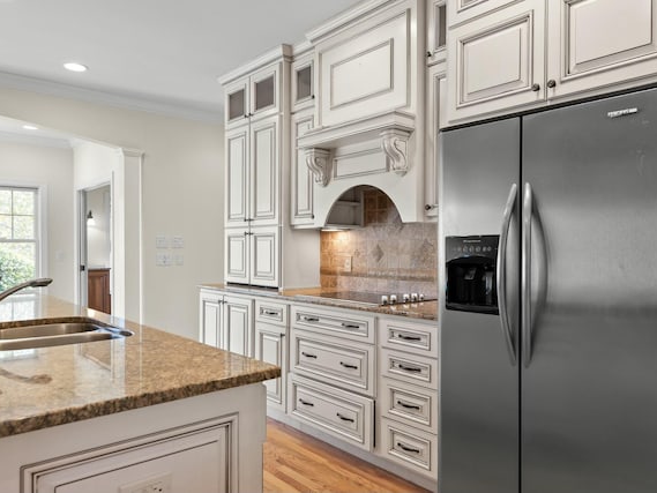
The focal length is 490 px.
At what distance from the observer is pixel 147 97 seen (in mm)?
4678

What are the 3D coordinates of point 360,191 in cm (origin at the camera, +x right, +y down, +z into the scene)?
(23, -39, 349)

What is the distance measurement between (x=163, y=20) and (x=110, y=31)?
0.44 m

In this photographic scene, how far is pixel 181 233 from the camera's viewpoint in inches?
202

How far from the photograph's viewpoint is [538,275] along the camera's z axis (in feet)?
5.64

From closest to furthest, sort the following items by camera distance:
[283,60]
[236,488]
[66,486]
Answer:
[66,486], [236,488], [283,60]

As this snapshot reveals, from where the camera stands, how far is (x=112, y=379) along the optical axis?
1.14 m

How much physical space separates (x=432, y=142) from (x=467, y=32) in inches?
24.9

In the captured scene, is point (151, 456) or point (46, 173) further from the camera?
point (46, 173)

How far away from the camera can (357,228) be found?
3.50 m

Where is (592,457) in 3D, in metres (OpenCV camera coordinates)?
(0.86, 0.69, 1.61)

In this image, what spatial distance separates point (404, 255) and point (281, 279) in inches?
35.8

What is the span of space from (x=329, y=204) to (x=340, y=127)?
554 mm

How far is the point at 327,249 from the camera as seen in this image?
3758 millimetres

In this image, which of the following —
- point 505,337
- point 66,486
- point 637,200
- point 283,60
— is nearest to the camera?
point 66,486

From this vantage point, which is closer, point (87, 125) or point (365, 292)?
point (365, 292)

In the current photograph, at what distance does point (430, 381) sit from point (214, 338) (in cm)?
212

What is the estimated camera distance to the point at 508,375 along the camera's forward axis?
1832 millimetres

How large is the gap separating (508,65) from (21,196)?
606cm

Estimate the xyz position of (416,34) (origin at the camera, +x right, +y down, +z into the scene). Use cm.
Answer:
(47, -114, 265)

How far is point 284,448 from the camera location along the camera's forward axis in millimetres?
2980

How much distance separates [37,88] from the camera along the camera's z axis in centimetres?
418
